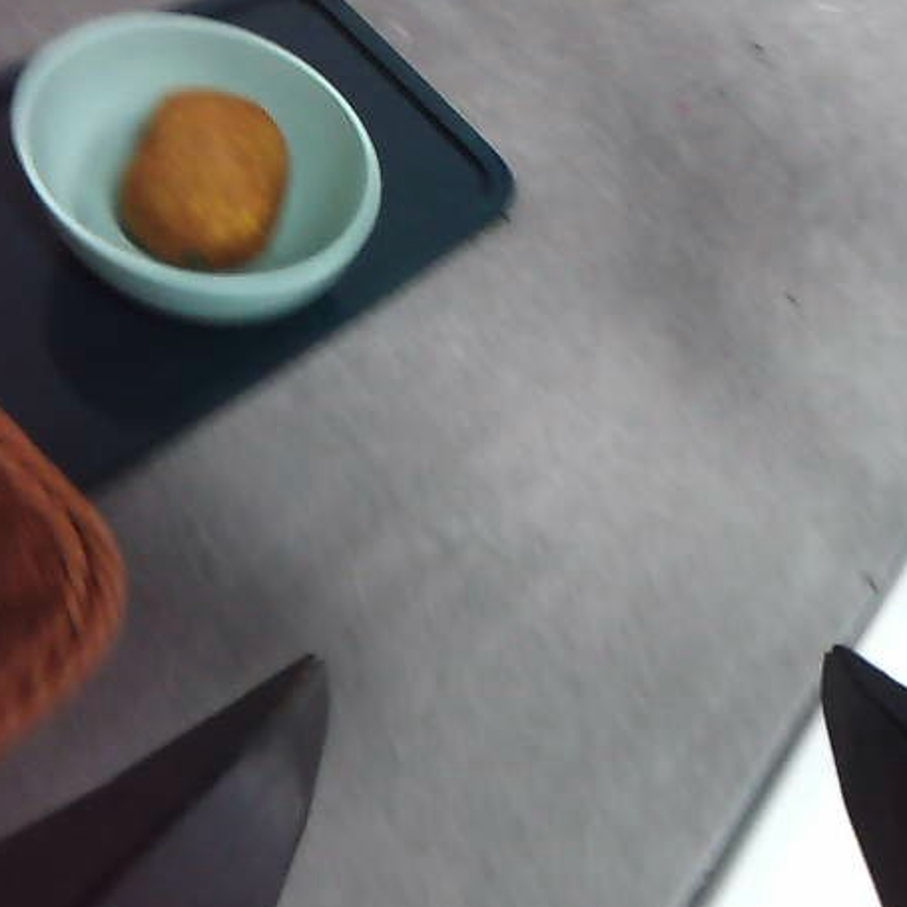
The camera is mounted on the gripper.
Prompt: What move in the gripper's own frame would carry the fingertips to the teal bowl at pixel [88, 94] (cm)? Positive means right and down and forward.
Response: -18.4, -8.0, 26.0

